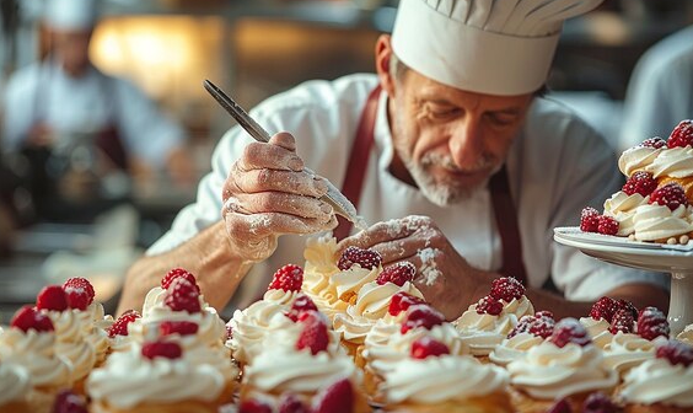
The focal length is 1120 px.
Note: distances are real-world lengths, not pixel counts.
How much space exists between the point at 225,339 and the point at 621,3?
202 inches

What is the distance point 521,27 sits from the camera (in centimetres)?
301

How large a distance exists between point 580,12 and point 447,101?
1.40 feet

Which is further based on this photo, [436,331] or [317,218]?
[317,218]

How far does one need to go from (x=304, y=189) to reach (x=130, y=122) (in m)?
4.63

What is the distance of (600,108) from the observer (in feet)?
21.8

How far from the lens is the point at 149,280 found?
2.99 meters

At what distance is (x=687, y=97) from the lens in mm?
5504

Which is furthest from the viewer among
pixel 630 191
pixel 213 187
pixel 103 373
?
pixel 213 187

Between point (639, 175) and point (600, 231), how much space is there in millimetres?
161

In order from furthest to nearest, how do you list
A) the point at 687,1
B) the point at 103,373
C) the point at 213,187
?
1. the point at 687,1
2. the point at 213,187
3. the point at 103,373

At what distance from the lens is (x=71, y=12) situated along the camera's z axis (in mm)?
6640

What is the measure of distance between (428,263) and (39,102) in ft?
15.1

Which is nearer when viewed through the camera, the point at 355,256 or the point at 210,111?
the point at 355,256

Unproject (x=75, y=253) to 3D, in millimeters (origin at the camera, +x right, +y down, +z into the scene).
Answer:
(-1315, 230, 5459)

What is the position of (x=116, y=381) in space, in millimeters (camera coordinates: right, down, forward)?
(-375, 285, 1832)

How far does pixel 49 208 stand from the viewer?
6.24m

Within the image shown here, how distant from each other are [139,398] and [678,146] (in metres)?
1.33

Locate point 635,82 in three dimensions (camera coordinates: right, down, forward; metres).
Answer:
(1.64, -0.70, 6.34)

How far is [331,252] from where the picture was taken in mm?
2662

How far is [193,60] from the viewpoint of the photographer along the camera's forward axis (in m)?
7.42

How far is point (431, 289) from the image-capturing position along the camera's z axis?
9.04 ft
